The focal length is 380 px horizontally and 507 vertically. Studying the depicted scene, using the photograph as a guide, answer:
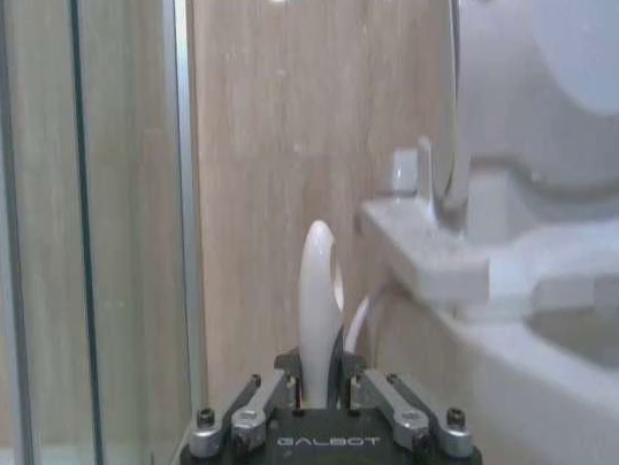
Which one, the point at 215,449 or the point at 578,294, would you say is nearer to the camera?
the point at 215,449

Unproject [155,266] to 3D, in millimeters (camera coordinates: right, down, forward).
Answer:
(-295, 49, 704)

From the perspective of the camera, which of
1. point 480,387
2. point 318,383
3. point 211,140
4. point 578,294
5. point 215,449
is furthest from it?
point 211,140

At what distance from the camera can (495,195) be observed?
1.603 feet

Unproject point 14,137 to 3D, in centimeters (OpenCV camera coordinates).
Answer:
(-28.7, -6.9, 35.7)

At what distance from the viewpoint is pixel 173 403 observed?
0.71 meters

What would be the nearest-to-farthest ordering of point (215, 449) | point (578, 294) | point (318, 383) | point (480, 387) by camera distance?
point (215, 449) → point (318, 383) → point (480, 387) → point (578, 294)

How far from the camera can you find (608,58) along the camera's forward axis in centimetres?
52.9

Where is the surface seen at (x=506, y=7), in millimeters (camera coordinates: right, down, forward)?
(238, -204, 460)

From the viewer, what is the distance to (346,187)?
78.1 cm

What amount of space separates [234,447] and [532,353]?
0.33 metres

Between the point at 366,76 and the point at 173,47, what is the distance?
39.0 cm

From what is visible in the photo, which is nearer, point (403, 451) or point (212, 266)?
point (403, 451)

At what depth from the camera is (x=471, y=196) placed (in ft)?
1.60

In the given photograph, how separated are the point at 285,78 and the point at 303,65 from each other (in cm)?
4.1

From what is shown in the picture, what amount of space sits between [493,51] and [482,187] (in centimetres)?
12.3

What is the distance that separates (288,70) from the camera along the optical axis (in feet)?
2.51

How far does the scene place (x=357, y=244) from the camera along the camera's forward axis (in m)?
0.80

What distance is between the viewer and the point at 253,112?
756mm

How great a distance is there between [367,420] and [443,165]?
0.41 meters

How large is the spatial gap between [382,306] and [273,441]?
0.52 metres

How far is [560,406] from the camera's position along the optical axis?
300 mm

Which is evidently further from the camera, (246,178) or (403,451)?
(246,178)
